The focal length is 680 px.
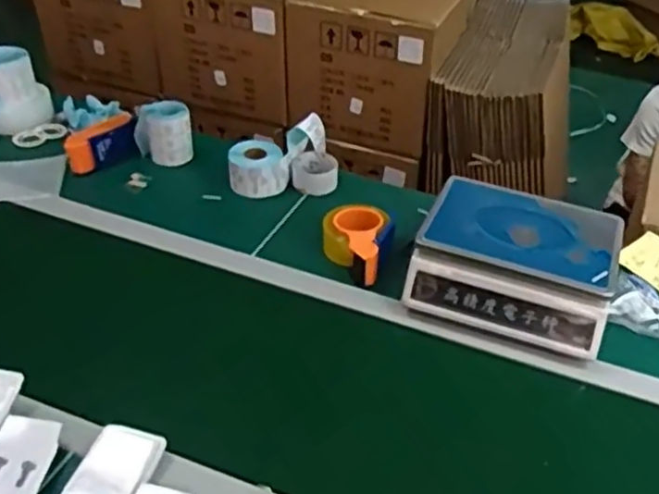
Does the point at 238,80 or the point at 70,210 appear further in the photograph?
the point at 238,80

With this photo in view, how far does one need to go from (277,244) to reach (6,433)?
49.0 cm

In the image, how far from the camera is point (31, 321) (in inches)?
54.84

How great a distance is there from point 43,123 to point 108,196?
305 mm

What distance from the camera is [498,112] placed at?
1.604 metres

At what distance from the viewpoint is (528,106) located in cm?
162.6

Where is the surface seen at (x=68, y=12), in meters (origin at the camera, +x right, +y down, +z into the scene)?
(-0.700, -0.637, 1.908)

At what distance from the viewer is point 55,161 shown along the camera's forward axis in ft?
4.288

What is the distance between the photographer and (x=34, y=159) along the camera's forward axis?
1333 millimetres

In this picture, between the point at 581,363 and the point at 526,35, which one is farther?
the point at 526,35

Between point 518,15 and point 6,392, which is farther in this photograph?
point 518,15

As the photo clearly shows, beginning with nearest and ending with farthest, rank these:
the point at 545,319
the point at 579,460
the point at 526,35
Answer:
the point at 545,319 → the point at 579,460 → the point at 526,35

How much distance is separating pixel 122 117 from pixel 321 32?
56.0 cm

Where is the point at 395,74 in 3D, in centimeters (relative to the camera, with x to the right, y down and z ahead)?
(16.1, -41.8, 162.7)

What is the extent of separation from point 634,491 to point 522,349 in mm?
560

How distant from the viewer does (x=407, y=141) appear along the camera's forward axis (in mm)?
1735

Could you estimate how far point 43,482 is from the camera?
78.4cm

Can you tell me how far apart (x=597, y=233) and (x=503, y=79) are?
2.589ft

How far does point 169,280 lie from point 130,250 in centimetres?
9.5

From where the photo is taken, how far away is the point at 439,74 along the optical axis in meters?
1.621

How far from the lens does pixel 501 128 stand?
162.5 centimetres

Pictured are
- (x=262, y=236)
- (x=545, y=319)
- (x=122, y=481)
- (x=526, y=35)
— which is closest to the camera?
(x=122, y=481)

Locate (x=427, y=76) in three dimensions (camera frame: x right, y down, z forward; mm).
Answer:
(235, -410, 1606)
